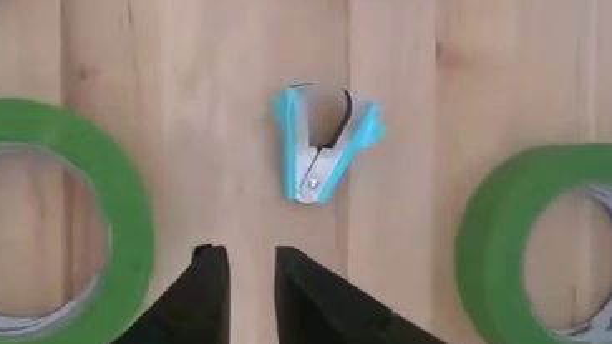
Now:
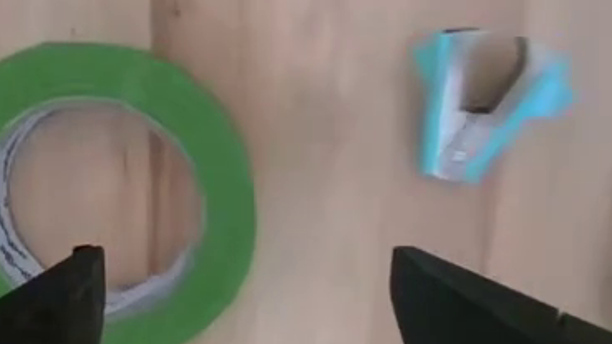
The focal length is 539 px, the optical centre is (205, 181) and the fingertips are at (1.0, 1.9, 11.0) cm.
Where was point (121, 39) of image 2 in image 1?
[36, 96]
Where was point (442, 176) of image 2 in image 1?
[301, 200]
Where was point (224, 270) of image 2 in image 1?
[129, 290]
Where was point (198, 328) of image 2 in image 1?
[104, 343]
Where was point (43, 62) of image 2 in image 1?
out of view
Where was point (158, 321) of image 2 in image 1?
[66, 341]
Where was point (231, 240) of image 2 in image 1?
[134, 263]
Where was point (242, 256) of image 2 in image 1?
[143, 277]
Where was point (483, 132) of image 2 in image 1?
[328, 162]
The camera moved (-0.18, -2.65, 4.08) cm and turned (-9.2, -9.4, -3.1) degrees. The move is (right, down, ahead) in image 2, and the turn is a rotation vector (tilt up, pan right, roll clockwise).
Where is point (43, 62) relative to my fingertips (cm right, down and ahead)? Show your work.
In image 1: out of view, so can't triangulate
Depth ≈ 18.0 cm
Right of the camera = (x - centre x) · depth / focal length = (43 - 205) · 18.0 / 539 = -5.4 cm
Down from the camera = (y - centre y) · depth / focal length = (62 - 181) · 18.0 / 539 = -4.0 cm
Offset = (right, down, depth) - fingertips = (-5.4, -4.0, 18.0) - (1.0, 1.9, 11.0) = (-6.4, -5.9, 7.0) cm
Between the fingers? no
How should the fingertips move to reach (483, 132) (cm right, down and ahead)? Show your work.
In image 1: (328, 162)
Lens distortion: small
Corrected for the turn = (328, 162) rotated by (9.2, 9.4, 3.1) degrees = (432, 80)
Shift in y = 80 - 132 = -52 px
Pixels from centre = 80 - 181 = -101 px
Depth = (focal length · move down - pixels from centre · move ahead) / shift = (539 · (-2.65) - (-101) · 4.08) / (-52) = (-1428.35 - (-412.08)) / (-52) = -1016.27 / (-52) = 19.5 cm
Right of the camera = (x - centre x) · depth / focal length = (483 - 205) · 19.5 / 539 = 10.1 cm
Down from the camera = (y - centre y) · depth / focal length = (132 - 181) · 19.5 / 539 = -1.8 cm
Offset = (right, down, depth) - fingertips = (10.1, -1.8, 19.5) - (1.0, 1.9, 11.0) = (9.1, -3.7, 8.5) cm
Between the fingers? no
